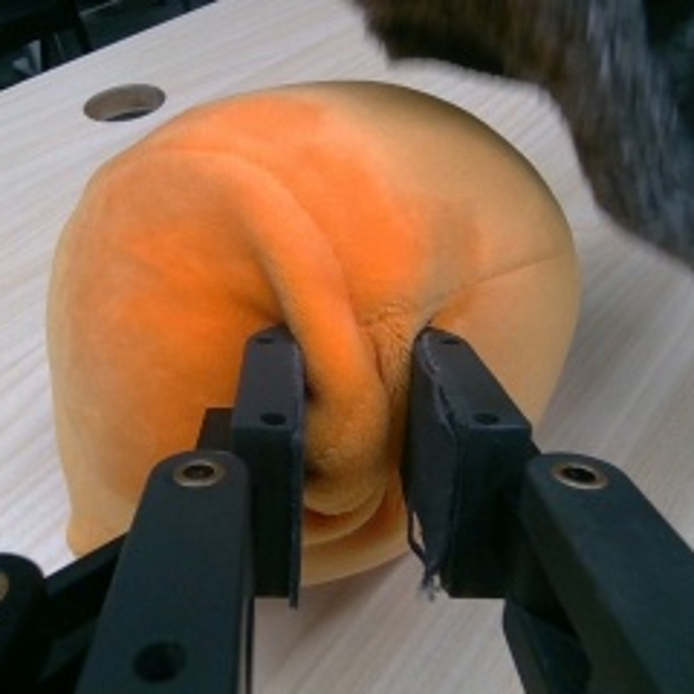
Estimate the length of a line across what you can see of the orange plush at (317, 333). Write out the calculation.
Physical size ≈ 10.4 cm
Opposite edges: (50, 333), (571, 333)
Size in pixels = 571 − 50 = 521 px
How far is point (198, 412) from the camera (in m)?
0.103
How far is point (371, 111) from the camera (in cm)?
10.5
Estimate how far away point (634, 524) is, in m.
0.059
